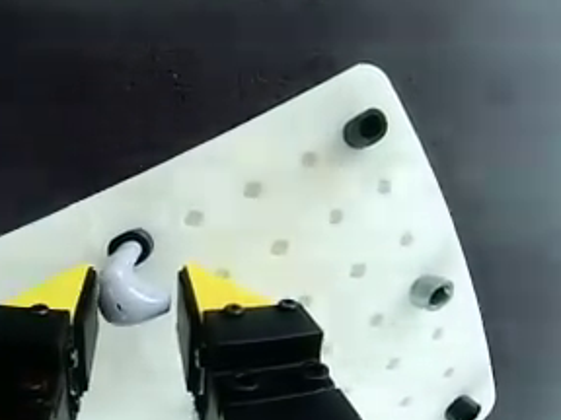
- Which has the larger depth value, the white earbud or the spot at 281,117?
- The spot at 281,117
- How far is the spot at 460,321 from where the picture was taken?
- About 5.7 inches
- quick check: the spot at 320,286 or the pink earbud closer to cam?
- No pink earbud visible
